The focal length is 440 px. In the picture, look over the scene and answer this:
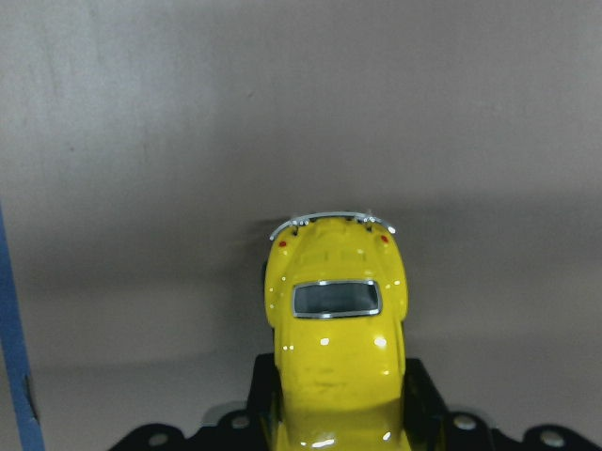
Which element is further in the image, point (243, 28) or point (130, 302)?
point (130, 302)

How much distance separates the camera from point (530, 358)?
17.0 cm

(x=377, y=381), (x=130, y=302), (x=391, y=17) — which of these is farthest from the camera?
(x=130, y=302)

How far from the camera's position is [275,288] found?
132 millimetres

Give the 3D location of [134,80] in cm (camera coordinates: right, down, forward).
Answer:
(-6.0, -5.2, 15.5)

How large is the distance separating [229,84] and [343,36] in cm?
4.3

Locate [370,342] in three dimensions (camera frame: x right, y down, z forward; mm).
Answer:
(19, 32, 122)

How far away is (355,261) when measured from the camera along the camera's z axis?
12.7 centimetres

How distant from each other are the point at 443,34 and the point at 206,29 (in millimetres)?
81

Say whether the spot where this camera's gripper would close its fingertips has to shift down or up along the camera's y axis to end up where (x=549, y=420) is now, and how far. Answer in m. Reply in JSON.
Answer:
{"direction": "down", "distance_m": 0.020}

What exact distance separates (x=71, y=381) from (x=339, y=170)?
139 millimetres

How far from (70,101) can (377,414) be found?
14.8 centimetres

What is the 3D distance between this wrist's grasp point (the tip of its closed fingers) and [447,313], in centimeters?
5.0

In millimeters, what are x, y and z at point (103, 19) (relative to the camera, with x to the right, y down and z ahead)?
(-69, -73, 151)

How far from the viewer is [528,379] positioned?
17.2 centimetres

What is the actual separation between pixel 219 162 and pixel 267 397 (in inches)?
3.26

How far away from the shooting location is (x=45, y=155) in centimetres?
16.1

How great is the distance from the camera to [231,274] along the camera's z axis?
16.8 cm

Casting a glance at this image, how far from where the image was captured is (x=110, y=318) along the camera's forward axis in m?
0.17

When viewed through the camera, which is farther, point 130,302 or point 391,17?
point 130,302

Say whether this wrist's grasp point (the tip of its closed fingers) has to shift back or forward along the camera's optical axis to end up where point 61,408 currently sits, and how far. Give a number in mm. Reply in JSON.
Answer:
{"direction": "forward", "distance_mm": 21}

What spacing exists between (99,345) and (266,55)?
13.0cm

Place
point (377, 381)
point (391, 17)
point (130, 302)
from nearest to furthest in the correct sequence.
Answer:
point (377, 381) → point (391, 17) → point (130, 302)

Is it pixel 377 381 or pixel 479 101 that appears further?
pixel 479 101

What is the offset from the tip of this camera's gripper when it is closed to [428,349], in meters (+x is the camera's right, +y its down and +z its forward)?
(0.036, -0.010, 0.010)

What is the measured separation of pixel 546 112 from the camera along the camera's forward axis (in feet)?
0.50

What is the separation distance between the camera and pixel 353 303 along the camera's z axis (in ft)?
0.40
